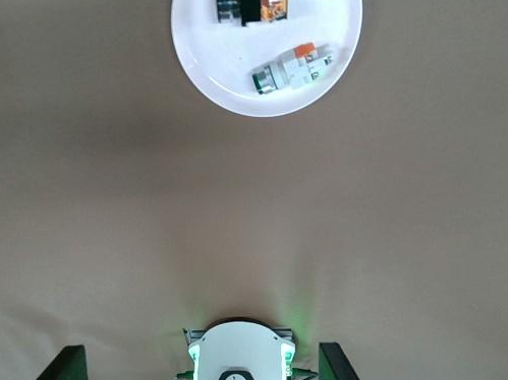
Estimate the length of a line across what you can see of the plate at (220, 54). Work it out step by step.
True size: about 18.6 cm
Edges: (173, 39), (357, 39)
Apparent size = 357 - 173 = 184 px
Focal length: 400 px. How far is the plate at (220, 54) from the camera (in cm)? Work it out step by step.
Depth = focal length * true size / apparent size = 400 * 18.6 / 184 = 40.4 cm
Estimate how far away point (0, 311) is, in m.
0.687
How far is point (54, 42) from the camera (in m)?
0.417
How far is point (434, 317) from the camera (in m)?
0.643
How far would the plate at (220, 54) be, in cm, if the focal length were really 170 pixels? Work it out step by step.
Depth = focal length * true size / apparent size = 170 * 18.6 / 184 = 17.2 cm
